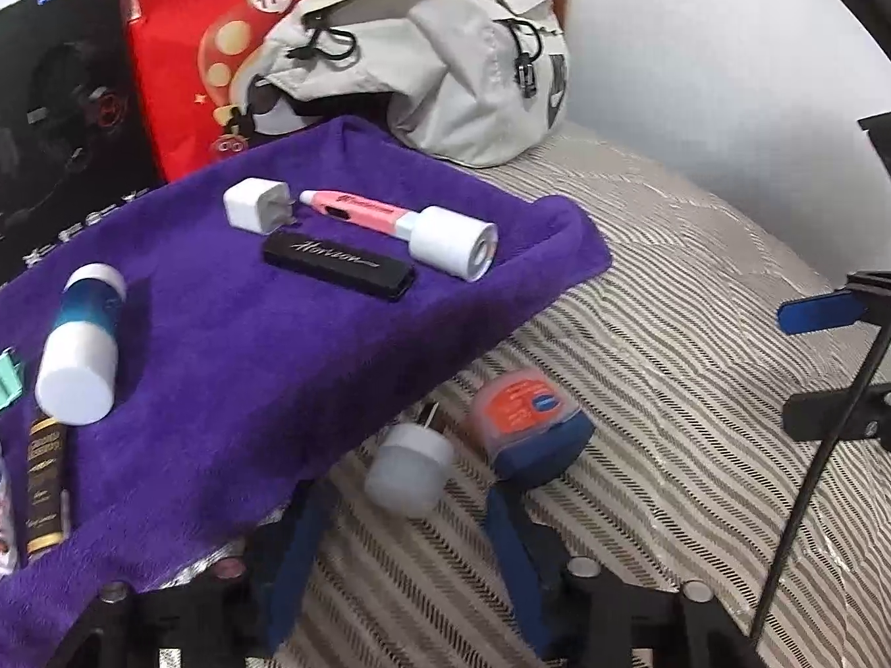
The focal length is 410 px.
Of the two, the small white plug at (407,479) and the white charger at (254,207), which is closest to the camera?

small white plug

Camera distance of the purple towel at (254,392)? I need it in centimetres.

14.6

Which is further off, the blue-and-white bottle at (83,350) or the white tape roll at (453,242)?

white tape roll

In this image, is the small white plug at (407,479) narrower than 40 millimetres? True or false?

true

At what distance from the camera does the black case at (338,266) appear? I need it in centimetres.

17.7

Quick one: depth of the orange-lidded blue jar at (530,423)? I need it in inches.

4.8

